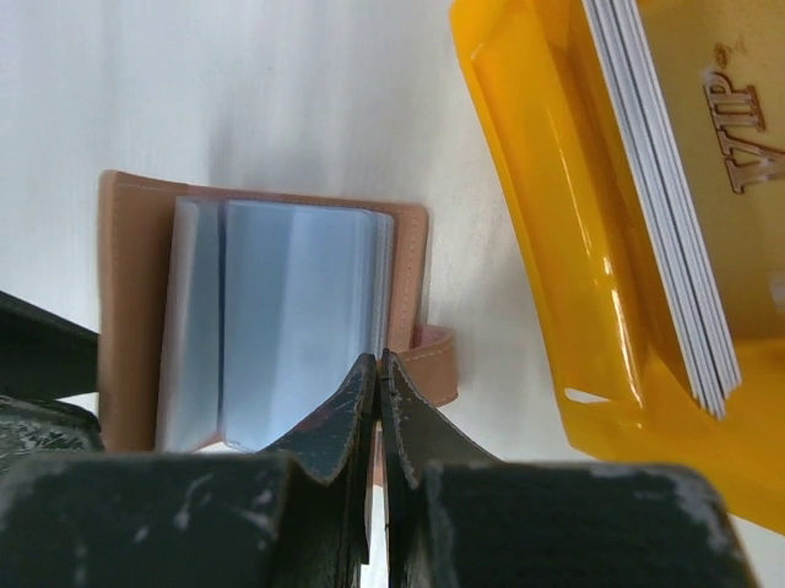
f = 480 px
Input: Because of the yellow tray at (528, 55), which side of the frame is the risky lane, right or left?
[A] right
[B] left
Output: A
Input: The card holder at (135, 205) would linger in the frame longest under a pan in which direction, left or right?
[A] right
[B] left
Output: B
